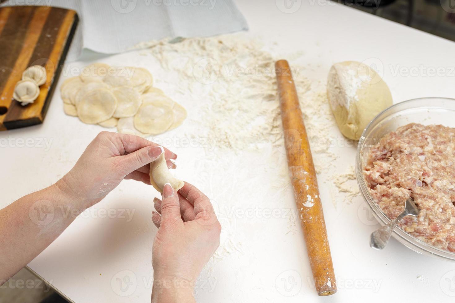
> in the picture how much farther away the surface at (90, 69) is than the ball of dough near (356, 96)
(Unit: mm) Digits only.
154
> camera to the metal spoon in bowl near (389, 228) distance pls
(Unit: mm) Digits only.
680
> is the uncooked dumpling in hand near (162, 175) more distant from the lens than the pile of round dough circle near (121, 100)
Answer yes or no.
no
